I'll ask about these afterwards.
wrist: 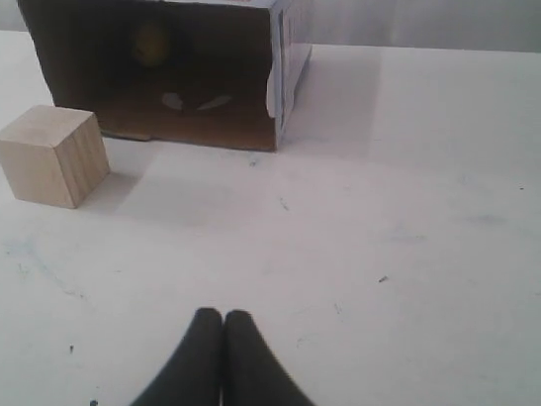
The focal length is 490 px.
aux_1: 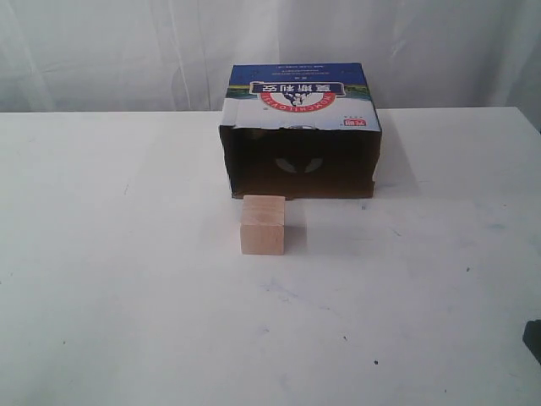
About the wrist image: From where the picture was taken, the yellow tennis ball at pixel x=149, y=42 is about 24.1 inches away.
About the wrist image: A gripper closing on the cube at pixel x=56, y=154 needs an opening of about 3.4 inches.
